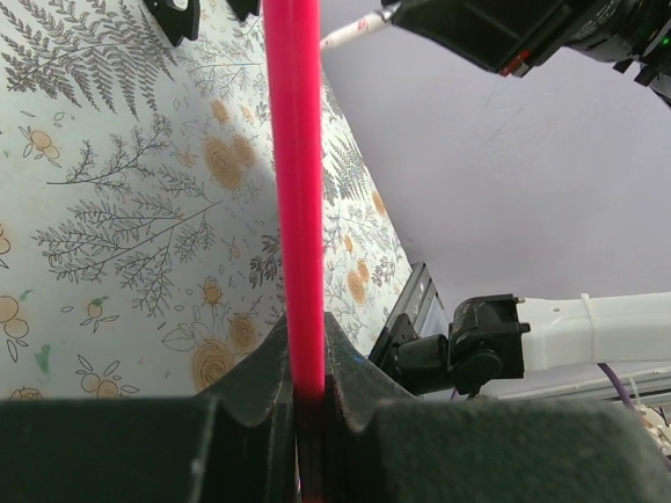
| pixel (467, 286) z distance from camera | 0.79m |
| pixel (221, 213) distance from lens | 0.35m |
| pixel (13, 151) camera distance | 0.22m |
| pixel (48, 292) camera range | 0.21m |
